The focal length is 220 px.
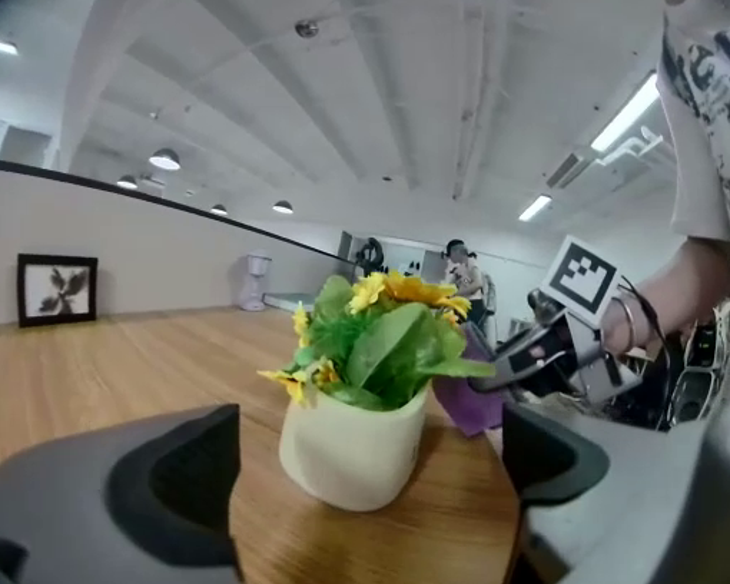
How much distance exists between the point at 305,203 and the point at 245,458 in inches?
251.62

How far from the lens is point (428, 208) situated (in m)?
5.228

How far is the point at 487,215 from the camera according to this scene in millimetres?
4747

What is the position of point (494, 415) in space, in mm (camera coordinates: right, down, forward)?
(134, 128, 182)

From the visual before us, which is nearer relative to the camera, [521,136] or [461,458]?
[461,458]

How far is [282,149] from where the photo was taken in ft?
13.730

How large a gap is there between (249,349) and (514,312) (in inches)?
225.81

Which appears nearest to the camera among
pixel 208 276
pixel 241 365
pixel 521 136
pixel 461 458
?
pixel 461 458

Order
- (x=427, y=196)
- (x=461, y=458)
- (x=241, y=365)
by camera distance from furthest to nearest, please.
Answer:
(x=427, y=196)
(x=241, y=365)
(x=461, y=458)

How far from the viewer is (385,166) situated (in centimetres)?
455.2

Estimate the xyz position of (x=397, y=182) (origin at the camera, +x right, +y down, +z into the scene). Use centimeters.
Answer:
(79.1, -278.8, 513.6)

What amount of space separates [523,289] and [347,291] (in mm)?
5803

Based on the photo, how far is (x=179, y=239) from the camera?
0.413 meters

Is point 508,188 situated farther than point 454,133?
Yes

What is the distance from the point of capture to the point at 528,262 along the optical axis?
4.451 metres

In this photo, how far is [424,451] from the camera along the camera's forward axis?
0.171 m

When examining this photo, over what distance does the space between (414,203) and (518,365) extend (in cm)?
576.9

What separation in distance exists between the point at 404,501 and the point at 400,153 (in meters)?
4.666

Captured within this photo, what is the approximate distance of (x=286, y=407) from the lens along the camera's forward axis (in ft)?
0.684

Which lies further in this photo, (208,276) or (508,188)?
(508,188)

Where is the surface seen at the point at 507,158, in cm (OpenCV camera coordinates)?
(242.0, -236.3, 298.5)

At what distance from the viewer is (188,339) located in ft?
0.993

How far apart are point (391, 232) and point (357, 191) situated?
1.469 meters
